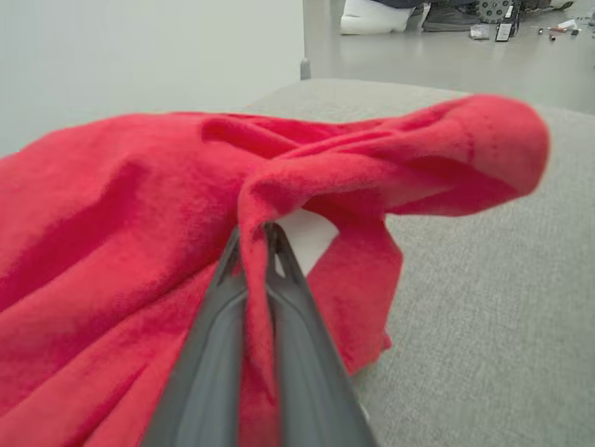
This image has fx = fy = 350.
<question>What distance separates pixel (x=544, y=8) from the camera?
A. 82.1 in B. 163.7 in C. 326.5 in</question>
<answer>A</answer>
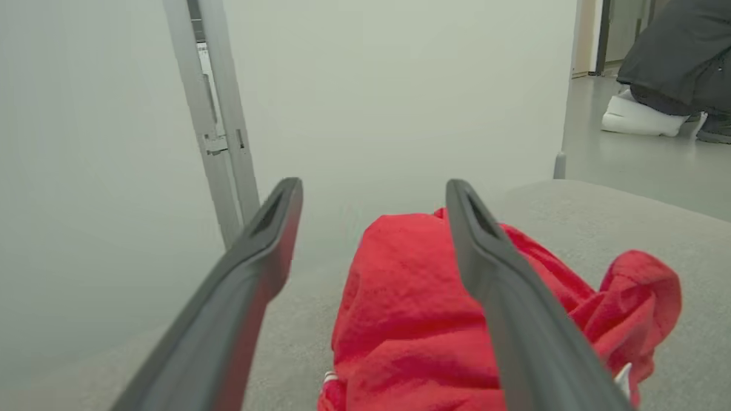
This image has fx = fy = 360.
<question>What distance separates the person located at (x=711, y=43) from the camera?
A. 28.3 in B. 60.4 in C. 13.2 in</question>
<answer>B</answer>
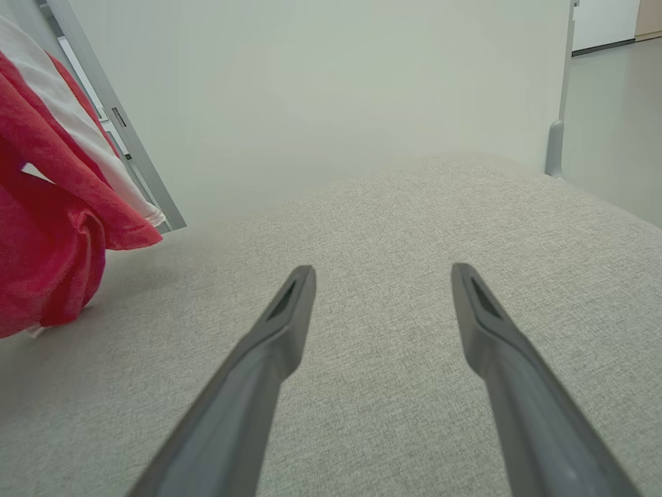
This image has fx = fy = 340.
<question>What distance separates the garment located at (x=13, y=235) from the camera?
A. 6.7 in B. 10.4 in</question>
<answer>B</answer>
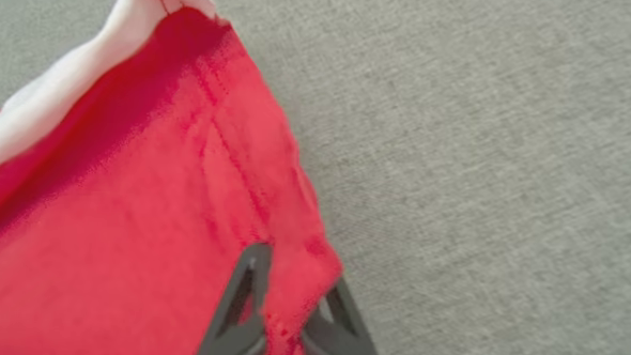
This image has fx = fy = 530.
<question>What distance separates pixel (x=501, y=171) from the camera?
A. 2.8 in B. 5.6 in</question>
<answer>B</answer>
